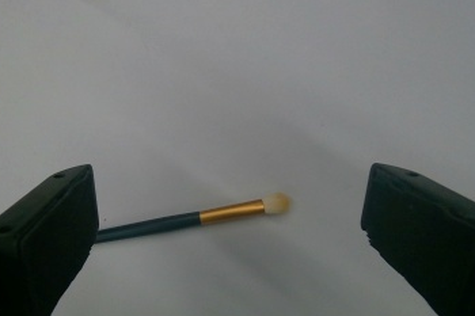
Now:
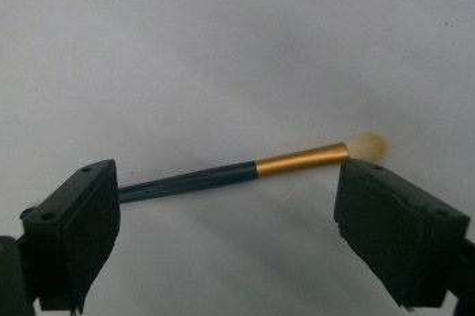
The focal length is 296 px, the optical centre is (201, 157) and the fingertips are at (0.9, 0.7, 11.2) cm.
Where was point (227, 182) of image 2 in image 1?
[177, 227]
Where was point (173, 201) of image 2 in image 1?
[134, 242]
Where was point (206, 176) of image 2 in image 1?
[161, 223]
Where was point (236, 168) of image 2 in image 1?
[184, 216]
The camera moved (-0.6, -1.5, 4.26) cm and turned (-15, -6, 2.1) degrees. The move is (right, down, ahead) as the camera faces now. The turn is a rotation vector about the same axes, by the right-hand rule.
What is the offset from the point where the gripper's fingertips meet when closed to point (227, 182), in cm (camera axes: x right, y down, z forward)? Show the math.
In image 1: (177, 227)
Lens distortion: small
Corrected for the turn = (177, 227) rotated by (15, 6, -2.1) degrees = (210, 148)
Parallax in y = 148 − 182 = -34 px
Pixels from centre = 148 − 157 = -9 px
Depth = (focal length × move down − pixels from centre × move ahead) ÷ parallax = (296 × (-1.5) − (-9) × 4.26) ÷ (-34) = (-444 − (-38.34)) ÷ (-34) = -405.66 ÷ (-34) = 11.9 cm
Right of the camera = (x − centre x) × depth ÷ focal length = (227 − 201) × 11.9 ÷ 296 = 1.0 cm
Down from the camera = (y − centre y) × depth ÷ focal length = (182 − 157) × 11.9 ÷ 296 = 1.0 cm
Offset = (right, down, depth) − fingertips = (1.0, 1.0, 11.9) − (0.9, 0.7, 11.2) = (0.1, 0.3, 0.7) cm
Would closing now pinch that exact spot? maybe
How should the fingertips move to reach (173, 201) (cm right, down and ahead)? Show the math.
In image 1: (134, 242)
Lens distortion: small
Corrected for the turn = (134, 242) rotated by (15, 6, -2.1) degrees = (170, 163)
Parallax in y = 163 − 201 = -38 px
Pixels from centre = 163 − 157 = 6 px
Depth = (focal length × move down − pixels from centre × move ahead) ÷ parallax = (296 × (-1.5) − 6 × 4.26) ÷ (-38) = (-444 − 25.56) ÷ (-38) = -469.56 ÷ (-38) = 12.4 cm
Right of the camera = (x − centre x) × depth ÷ focal length = (173 − 201) × 12.4 ÷ 296 = -1.2 cm
Down from the camera = (y − centre y) × depth ÷ focal length = (201 − 157) × 12.4 ÷ 296 = 1.8 cm
Offset = (right, down, depth) − fingertips = (-1.2, 1.8, 12.4) − (0.9, 0.7, 11.2) = (-2.1, 1.1, 1.2) cm
Would closing now pinch that exact spot? maybe
